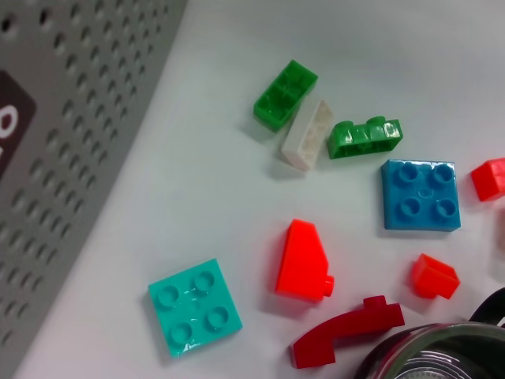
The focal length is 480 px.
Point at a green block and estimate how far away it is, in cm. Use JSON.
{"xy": [279, 102], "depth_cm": 23.2}
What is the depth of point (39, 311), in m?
0.183
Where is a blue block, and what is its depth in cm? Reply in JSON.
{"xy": [420, 191], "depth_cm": 21.9}
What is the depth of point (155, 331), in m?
0.207
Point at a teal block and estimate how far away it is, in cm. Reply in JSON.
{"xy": [197, 315], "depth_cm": 20.1}
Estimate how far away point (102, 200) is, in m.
0.204
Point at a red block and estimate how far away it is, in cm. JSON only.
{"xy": [304, 278], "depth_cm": 20.4}
